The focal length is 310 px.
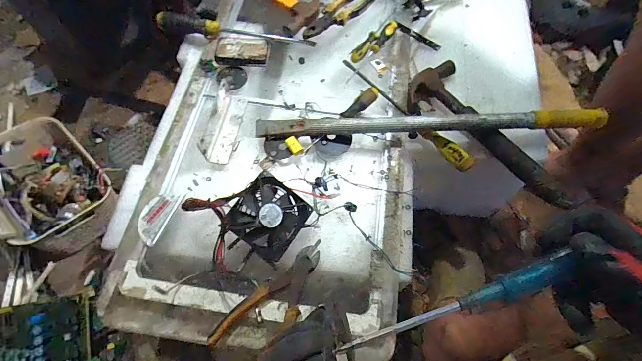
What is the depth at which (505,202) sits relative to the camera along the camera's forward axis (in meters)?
0.69

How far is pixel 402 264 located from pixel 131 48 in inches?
40.76

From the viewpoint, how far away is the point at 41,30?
92.0cm

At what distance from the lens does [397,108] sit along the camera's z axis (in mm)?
559

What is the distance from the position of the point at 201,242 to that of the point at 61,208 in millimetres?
448

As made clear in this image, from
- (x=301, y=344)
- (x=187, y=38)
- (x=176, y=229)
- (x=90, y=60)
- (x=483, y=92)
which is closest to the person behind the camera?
(x=301, y=344)

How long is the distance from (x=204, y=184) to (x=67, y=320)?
0.46 metres

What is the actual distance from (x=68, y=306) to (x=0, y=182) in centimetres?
29.6

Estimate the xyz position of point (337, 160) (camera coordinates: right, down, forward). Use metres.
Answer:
(0.026, -0.032, 0.512)

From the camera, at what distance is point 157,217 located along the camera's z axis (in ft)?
1.52

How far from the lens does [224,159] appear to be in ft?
1.66

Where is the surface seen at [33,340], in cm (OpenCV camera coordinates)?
(-55.7, 31.1, 60.3)

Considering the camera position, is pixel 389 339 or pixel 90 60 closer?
pixel 389 339

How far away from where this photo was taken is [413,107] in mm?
558

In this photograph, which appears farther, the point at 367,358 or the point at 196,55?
the point at 196,55

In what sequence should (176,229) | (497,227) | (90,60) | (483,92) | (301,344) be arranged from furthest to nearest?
(90,60) > (497,227) > (483,92) > (176,229) > (301,344)

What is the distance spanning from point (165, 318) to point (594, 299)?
49.2 centimetres

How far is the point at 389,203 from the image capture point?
48.5 centimetres

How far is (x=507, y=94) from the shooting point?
21.97 inches

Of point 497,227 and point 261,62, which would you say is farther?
point 497,227

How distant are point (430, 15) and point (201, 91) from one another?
495 millimetres

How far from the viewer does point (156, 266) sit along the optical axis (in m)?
0.44

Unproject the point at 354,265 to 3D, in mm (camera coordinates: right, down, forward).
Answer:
(48, 122, 445)
